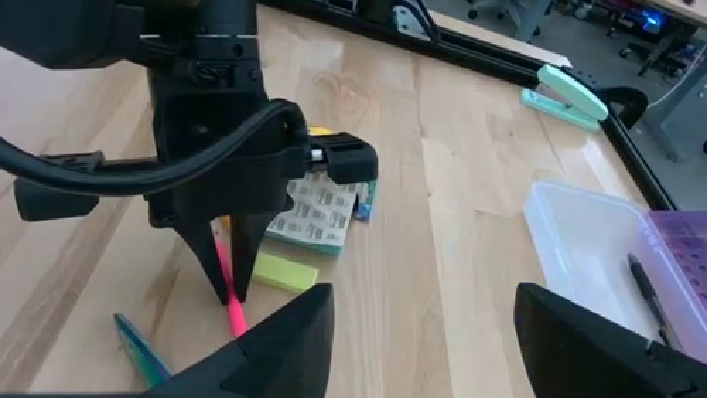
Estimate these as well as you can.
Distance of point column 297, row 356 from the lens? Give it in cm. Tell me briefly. Approximately 7.4 centimetres.
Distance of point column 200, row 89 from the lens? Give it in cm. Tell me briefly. Approximately 22.2 centimetres.
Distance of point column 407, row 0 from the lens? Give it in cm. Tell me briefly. Approximately 62.4 centimetres.
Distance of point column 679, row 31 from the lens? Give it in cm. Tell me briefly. Approximately 331.1 centimetres.
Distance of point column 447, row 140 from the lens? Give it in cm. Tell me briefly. Approximately 50.7 centimetres.
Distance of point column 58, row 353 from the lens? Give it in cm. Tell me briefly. Approximately 24.6 centimetres.
